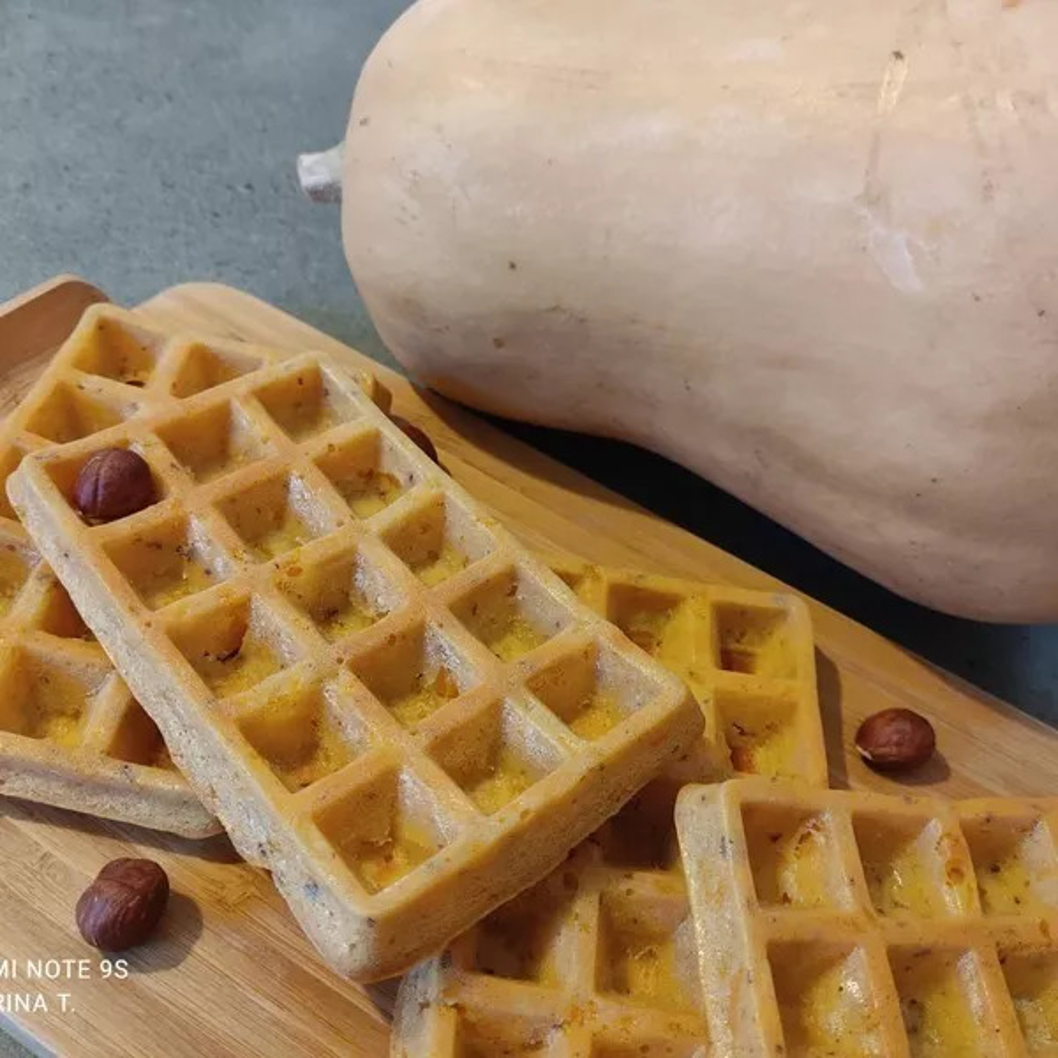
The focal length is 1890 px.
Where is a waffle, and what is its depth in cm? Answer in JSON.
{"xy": [353, 662], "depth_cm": 35.5}
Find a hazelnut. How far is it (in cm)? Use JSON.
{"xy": [122, 903], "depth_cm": 34.9}
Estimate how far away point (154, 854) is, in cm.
36.9
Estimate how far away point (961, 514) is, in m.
0.381
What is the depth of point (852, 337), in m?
0.376
